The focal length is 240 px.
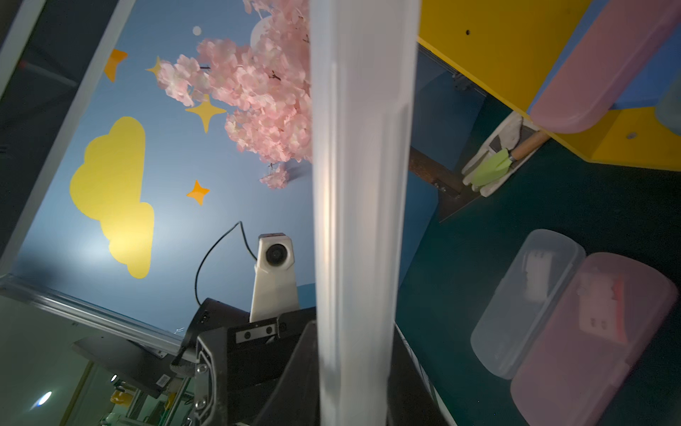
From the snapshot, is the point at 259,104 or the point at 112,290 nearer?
the point at 259,104

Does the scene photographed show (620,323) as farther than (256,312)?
Yes

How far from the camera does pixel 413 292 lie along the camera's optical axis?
63.4 cm

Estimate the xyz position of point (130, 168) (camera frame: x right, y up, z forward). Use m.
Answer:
(-0.552, 0.075, 0.623)

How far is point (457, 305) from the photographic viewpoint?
1.592ft

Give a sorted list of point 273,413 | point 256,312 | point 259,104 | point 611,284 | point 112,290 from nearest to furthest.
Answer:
1. point 273,413
2. point 256,312
3. point 611,284
4. point 259,104
5. point 112,290

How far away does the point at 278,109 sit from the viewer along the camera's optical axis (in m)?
0.414

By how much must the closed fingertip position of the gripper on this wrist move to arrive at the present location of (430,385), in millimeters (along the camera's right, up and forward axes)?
(169, -288, 372)

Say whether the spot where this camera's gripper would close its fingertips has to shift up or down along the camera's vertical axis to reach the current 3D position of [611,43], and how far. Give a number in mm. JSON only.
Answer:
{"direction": "up", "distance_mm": 199}

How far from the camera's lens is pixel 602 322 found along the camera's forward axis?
10.78 inches

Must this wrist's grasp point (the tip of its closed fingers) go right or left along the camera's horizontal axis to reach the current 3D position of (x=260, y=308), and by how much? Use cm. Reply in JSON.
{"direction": "left", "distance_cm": 8.3}

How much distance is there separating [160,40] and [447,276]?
88.8 centimetres

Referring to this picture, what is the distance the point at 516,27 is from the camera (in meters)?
0.304

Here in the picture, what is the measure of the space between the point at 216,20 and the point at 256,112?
0.349 metres

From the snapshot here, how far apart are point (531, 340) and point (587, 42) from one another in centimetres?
35.3

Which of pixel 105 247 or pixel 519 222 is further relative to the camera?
pixel 105 247

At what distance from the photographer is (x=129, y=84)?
605mm

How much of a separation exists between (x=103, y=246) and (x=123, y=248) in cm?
4.8

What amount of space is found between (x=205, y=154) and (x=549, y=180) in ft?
2.534

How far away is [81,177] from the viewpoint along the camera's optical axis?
1.996 ft

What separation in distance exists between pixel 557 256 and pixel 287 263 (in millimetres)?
382

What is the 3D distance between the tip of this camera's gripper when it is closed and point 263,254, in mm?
161

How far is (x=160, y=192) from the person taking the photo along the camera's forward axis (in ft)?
2.096

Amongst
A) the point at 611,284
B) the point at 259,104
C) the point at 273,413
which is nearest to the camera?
the point at 273,413

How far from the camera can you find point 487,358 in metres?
0.371

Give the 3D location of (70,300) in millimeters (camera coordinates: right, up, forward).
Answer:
(-718, -252, 633)

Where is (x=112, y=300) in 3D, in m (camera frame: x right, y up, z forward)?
(-0.624, -0.259, 0.650)
